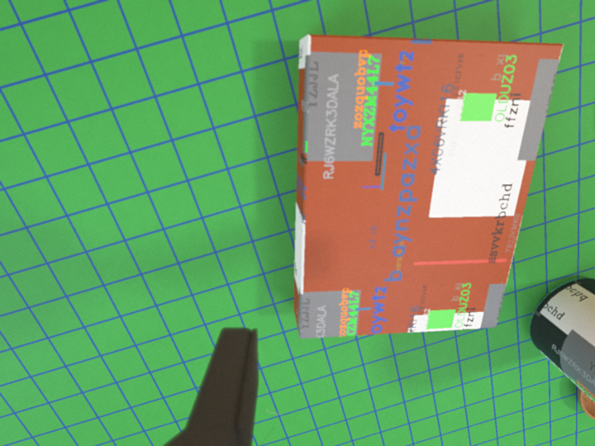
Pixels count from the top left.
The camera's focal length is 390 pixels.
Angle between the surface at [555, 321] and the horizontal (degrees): 90
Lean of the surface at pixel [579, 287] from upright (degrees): 0
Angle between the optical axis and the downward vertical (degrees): 22
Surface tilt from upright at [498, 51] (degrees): 90
